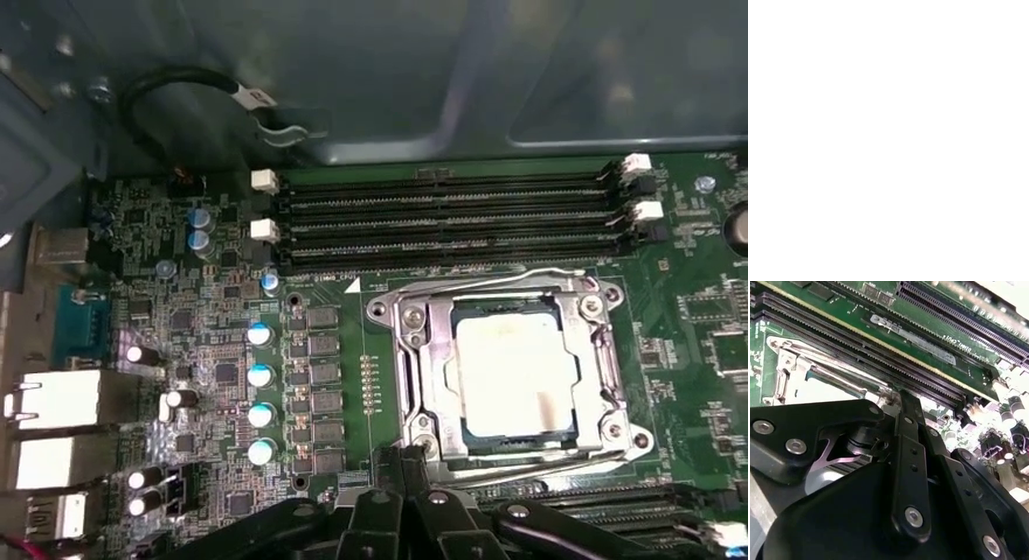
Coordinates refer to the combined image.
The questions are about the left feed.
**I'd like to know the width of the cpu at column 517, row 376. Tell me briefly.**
I'd put it at 49 millimeters.

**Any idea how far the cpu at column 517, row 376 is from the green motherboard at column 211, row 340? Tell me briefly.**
My estimate is 115 millimeters.

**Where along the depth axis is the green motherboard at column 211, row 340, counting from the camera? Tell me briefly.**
It's about 177 millimeters away.

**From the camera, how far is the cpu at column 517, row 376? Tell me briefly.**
That's 169 millimeters.

